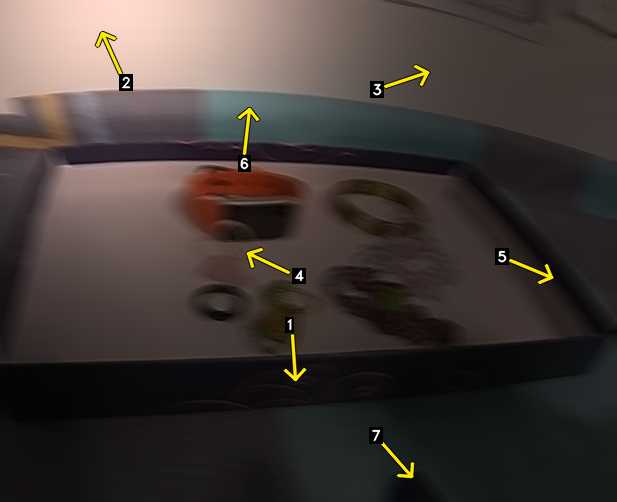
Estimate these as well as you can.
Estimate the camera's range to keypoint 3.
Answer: ~0.412 metres.
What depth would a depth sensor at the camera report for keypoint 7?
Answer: ~0.104 metres.
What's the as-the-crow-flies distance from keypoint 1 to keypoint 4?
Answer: ~0.102 metres.
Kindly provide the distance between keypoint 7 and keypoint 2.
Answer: ~0.352 metres.
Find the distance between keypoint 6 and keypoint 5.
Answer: ~0.245 metres.
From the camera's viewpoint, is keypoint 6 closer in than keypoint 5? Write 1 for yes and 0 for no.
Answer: 0
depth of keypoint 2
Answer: ~0.321 metres.
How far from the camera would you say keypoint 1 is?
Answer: ~0.175 metres.
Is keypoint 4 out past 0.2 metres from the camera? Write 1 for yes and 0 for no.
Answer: 1
